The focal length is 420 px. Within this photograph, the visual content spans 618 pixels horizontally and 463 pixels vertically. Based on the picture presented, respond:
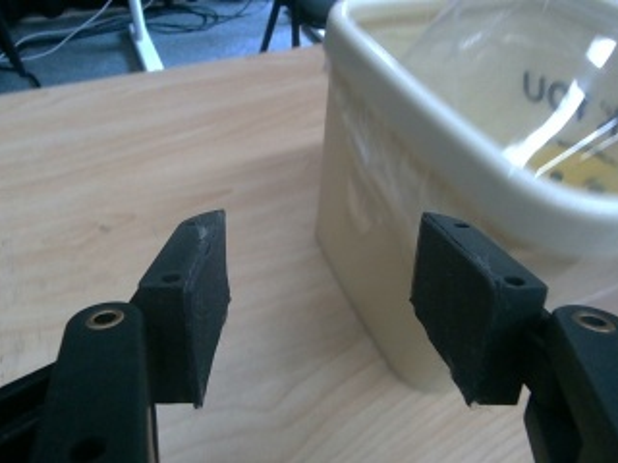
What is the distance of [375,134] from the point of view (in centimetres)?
16.3

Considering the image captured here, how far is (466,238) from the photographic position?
0.090 m

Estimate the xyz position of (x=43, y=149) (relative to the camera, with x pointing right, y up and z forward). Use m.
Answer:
(-0.216, 0.067, 0.326)

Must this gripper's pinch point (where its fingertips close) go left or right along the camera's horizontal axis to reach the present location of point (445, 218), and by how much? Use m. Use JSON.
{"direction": "right", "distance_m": 0.029}

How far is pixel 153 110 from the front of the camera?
372mm

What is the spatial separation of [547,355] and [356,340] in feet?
0.585

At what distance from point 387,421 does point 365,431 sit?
0.013m

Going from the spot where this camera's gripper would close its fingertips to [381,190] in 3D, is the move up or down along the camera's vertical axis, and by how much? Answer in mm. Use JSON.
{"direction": "up", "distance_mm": 24}

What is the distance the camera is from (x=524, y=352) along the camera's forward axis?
7.7 centimetres

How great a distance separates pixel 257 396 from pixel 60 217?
187 mm

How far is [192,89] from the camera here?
1.314 ft

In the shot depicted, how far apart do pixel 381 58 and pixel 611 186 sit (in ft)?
0.523

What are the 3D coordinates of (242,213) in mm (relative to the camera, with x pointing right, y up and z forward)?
(-48, 13, 299)

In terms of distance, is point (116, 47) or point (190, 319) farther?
point (116, 47)

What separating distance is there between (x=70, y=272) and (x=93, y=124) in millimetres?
160

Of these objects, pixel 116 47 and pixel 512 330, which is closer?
pixel 512 330

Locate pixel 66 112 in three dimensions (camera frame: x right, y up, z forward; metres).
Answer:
(-0.217, 0.106, 0.361)

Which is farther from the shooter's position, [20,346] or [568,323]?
[20,346]

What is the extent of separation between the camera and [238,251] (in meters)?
0.276

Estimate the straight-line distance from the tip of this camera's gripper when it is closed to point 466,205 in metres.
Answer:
0.052

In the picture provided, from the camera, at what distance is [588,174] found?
0.793ft

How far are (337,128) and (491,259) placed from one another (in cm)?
13.5

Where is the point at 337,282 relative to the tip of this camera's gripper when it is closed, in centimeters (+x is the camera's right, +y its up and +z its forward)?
(1.5, -2.5, 15.4)

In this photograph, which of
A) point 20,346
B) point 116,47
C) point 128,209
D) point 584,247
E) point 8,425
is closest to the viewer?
point 8,425

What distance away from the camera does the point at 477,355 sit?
3.14 inches

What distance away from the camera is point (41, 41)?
162.8 cm

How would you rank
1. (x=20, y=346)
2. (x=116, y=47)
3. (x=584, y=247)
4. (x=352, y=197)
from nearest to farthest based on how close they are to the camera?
1. (x=584, y=247)
2. (x=352, y=197)
3. (x=20, y=346)
4. (x=116, y=47)
